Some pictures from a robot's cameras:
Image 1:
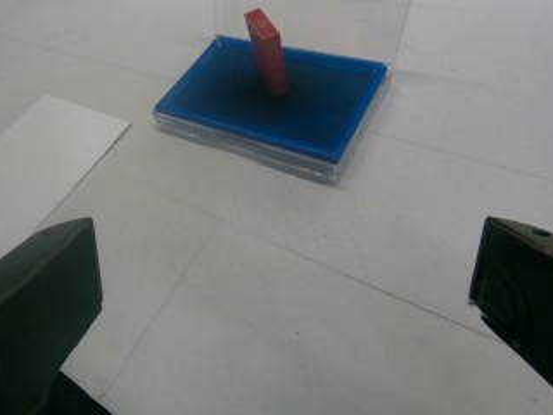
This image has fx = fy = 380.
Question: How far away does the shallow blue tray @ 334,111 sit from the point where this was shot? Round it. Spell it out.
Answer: Twenty-three centimetres.

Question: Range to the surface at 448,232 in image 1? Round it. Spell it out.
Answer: Nineteen centimetres.

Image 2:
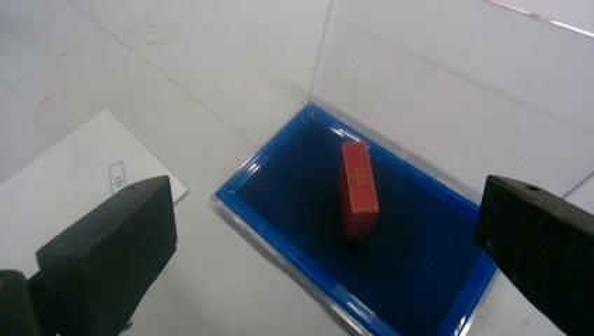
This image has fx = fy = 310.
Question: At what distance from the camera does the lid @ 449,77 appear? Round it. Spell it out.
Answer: Twenty-two centimetres.

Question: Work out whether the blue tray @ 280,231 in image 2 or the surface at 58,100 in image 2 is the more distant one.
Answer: The surface at 58,100 in image 2.

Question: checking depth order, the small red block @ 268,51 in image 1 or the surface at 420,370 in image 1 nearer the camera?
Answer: The surface at 420,370 in image 1.

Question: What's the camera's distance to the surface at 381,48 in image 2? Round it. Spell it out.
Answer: Twenty-four centimetres.

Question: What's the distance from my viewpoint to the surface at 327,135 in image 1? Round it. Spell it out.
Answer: Twenty-two centimetres.

